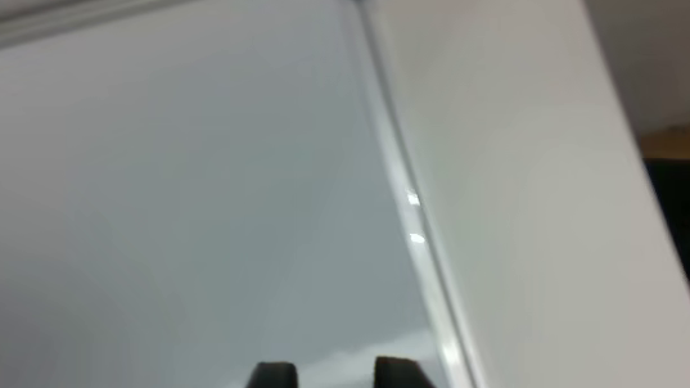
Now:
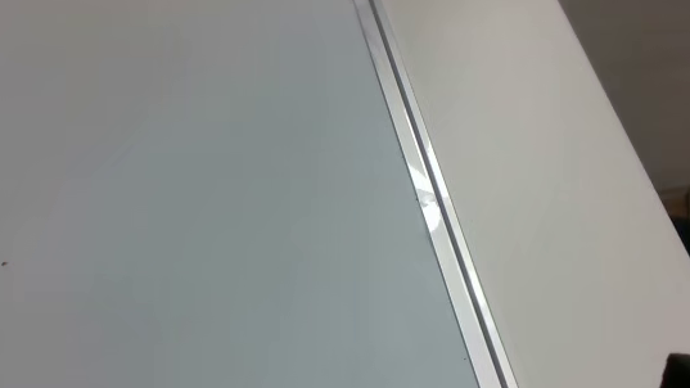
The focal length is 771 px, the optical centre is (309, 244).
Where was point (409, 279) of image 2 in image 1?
out of view
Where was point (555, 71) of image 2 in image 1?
out of view
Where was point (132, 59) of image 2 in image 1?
[169, 324]
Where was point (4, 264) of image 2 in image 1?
out of view
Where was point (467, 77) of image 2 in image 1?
[582, 332]
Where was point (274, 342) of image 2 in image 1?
out of view
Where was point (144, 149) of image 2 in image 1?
out of view
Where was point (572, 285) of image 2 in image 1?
out of view
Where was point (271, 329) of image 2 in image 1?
out of view
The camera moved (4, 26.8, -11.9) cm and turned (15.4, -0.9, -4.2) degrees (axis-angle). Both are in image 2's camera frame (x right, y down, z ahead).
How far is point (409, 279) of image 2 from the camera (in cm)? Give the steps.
Match in image 1: out of view, so can't triangulate
Depth ≈ 40.8 cm
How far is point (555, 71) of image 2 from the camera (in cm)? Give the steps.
Match in image 1: out of view, so can't triangulate
Depth ≈ 49.6 cm
